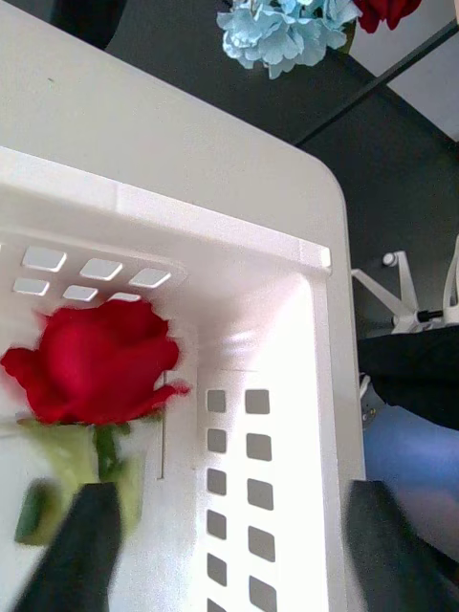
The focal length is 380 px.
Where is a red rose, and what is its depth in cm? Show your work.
Position in the image: (114, 360)
Endpoints: (18, 381), (177, 346)
Size in pixels = √((177 − 18)² + (381 − 346)²) = 163 px
Real size ≈ 7.9 cm
Distance = focal length × real size ÷ size in pixels = 380 × 7.9 ÷ 163 = 18.4 cm
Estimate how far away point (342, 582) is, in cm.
17.5
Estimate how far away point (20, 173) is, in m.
0.123
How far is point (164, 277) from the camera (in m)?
0.190
